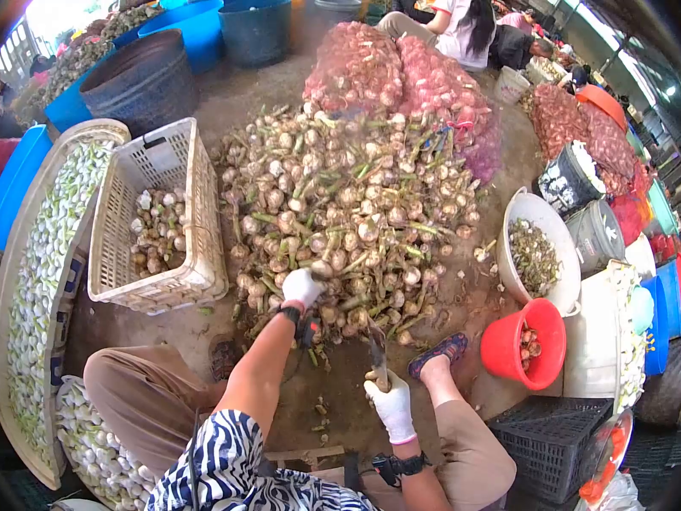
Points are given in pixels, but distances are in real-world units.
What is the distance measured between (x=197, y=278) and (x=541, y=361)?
3.720 feet

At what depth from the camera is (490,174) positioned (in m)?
1.014

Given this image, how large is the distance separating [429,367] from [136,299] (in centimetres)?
85.5

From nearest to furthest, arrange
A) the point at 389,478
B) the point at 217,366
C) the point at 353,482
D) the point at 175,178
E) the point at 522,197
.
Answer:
the point at 389,478 < the point at 353,482 < the point at 217,366 < the point at 175,178 < the point at 522,197

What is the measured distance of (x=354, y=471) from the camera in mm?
445

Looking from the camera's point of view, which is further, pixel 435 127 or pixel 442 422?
pixel 435 127

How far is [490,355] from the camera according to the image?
74.4cm

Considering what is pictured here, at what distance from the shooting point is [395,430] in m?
0.365

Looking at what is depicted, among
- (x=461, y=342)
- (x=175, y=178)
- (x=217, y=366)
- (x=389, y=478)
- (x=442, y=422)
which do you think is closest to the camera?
(x=389, y=478)

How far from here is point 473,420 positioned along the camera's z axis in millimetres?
457

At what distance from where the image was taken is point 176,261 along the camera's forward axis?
2.339ft

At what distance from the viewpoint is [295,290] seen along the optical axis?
0.592 m

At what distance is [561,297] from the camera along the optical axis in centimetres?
79.6

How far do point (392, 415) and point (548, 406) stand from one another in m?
0.765

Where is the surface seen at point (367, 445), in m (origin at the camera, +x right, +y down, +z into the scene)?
(0.089, 0.605, 0.667)

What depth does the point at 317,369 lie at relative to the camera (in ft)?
2.363

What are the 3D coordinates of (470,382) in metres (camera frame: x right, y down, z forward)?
(0.464, 0.446, 0.764)

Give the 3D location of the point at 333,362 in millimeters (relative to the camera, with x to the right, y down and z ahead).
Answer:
(-19, 321, 737)

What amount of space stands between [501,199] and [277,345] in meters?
1.183

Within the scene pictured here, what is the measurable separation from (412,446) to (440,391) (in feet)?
1.001

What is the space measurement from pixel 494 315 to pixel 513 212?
49.5cm

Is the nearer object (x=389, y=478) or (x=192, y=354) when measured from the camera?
(x=389, y=478)

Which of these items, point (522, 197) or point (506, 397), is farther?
point (522, 197)
